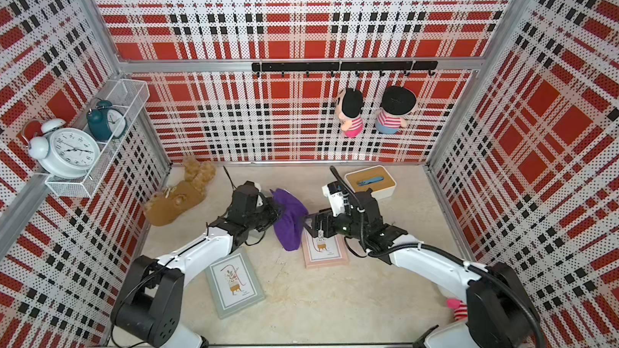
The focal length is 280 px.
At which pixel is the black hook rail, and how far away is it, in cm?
(431, 66), 90.0 cm
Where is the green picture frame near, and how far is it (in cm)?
(234, 289), 87.4 cm
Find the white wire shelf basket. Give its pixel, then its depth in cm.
(129, 97), 92.1 cm
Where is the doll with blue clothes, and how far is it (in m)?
(398, 102), 0.940 m
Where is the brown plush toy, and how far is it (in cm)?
(165, 206), 98.1 cm
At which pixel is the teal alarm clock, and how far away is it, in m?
(107, 123), 0.721 m
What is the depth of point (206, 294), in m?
0.869
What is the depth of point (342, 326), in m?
0.824
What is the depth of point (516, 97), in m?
0.815
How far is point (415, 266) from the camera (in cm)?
56.7
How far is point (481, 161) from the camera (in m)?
0.971
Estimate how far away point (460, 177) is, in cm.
108.3
